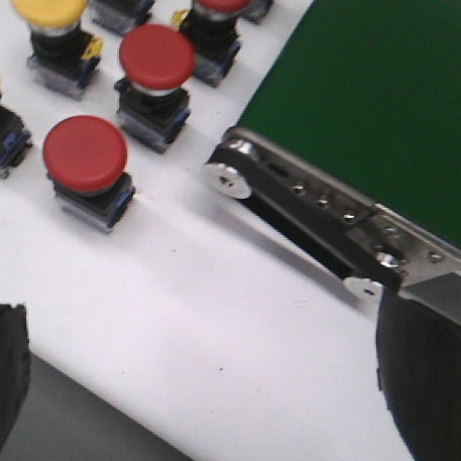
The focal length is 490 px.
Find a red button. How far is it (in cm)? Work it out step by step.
Location: (84, 148)
Endpoints: (43, 154), (126, 154)
Size in pixels = 126 − 43 = 83 px
Physical size ≈ 3.7 cm
Depth = focal length × physical size ÷ size in pixels = 490 × 3.7 ÷ 83 = 21.8 cm
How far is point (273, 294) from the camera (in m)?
0.292
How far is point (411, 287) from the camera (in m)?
0.302
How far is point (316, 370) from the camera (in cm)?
28.1
